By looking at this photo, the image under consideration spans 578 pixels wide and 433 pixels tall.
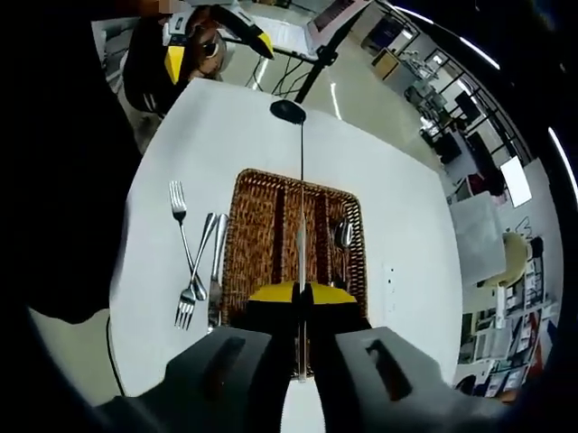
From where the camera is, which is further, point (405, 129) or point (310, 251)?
point (405, 129)

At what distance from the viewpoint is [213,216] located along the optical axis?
0.31 metres

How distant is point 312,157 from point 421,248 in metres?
0.46

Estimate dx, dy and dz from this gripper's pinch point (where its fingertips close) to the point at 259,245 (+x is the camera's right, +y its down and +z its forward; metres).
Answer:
(-0.079, 0.021, 0.192)

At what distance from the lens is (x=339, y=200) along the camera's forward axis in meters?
0.41

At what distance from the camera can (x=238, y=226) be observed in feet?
1.04

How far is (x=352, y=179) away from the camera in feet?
1.62

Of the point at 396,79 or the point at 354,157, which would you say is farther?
the point at 396,79

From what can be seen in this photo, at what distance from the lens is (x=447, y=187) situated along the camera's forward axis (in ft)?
9.84

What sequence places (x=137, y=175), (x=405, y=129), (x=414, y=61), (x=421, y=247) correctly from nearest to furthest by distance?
(x=137, y=175) < (x=421, y=247) < (x=405, y=129) < (x=414, y=61)

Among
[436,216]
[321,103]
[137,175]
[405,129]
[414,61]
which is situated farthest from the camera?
[414,61]

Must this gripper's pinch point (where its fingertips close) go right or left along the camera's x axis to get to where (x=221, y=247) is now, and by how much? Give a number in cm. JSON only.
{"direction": "left", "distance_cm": 14.0}

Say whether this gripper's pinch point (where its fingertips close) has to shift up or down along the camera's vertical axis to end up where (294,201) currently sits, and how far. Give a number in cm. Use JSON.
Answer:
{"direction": "up", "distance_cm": 5.5}

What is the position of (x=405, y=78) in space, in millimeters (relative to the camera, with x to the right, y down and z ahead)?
(2634, -3076, 3469)

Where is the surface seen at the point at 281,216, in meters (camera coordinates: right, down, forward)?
(-0.031, 0.025, 0.334)

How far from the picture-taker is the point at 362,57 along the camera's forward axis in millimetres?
4236

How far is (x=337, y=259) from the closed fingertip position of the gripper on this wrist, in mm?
256

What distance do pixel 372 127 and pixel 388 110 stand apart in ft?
3.77

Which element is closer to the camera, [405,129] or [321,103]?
[321,103]

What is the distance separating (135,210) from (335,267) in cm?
39.6

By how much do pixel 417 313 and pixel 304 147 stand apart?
58.1 centimetres

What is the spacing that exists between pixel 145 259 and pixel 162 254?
0.03 metres

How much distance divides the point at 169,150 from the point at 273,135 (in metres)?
0.24

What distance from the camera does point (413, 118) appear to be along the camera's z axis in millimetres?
3631

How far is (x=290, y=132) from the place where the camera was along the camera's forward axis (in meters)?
0.47

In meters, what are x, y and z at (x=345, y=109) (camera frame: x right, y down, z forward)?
(0.616, -1.223, 2.281)

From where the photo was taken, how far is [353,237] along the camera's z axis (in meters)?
0.39
